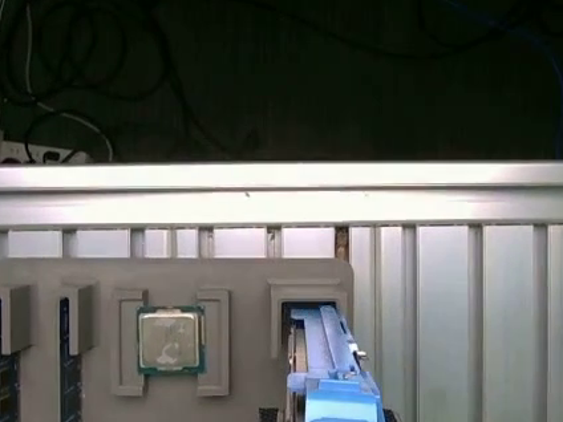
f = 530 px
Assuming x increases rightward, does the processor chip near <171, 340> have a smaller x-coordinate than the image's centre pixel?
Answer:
Yes
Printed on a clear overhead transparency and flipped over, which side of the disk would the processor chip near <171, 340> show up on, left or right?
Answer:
Right
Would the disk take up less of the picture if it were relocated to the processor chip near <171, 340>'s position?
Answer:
Yes
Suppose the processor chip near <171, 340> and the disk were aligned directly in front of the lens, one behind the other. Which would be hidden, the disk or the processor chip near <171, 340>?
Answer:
The processor chip
